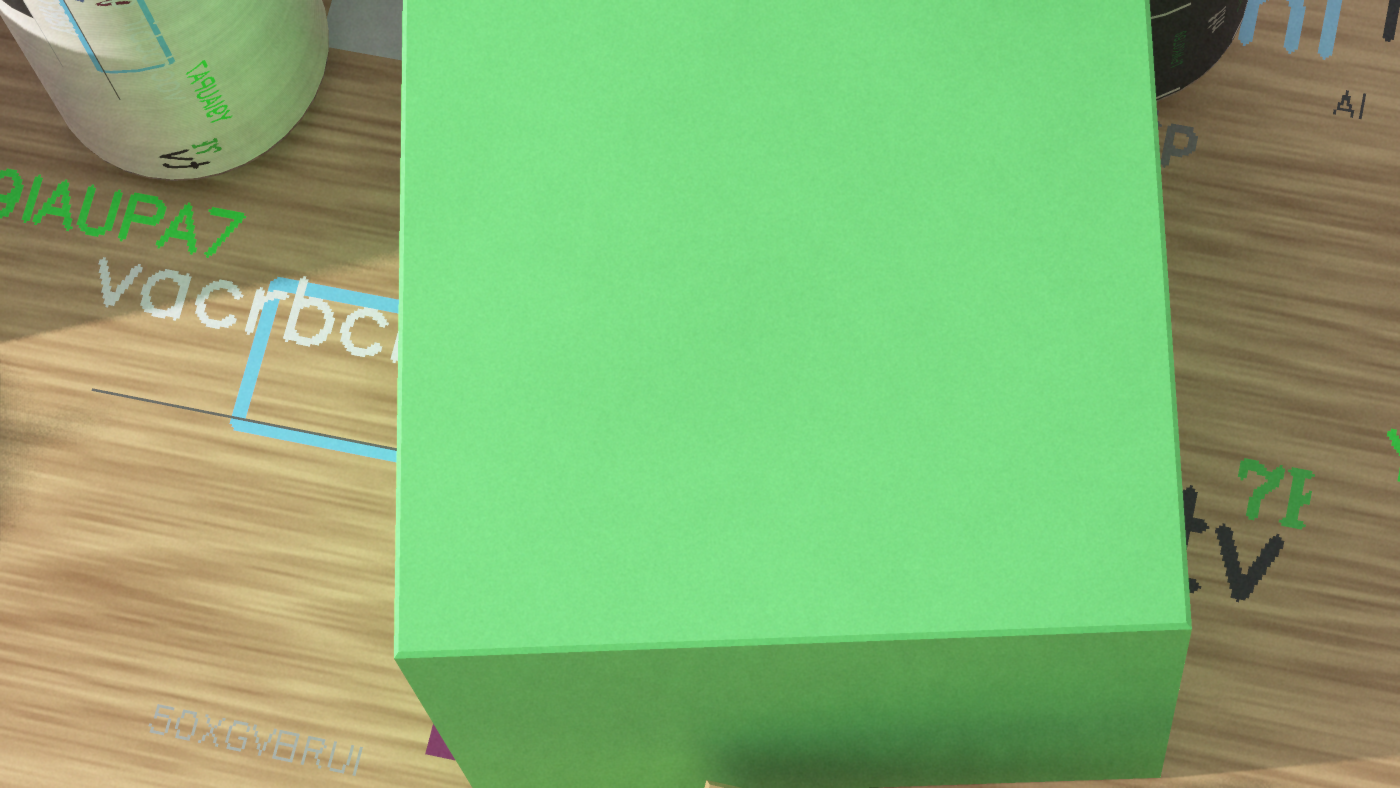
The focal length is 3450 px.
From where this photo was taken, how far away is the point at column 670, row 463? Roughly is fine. 51 cm
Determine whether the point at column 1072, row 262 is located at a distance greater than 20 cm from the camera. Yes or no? yes
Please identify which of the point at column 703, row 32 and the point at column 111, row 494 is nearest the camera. the point at column 703, row 32
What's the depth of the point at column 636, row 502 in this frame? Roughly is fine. 51 cm
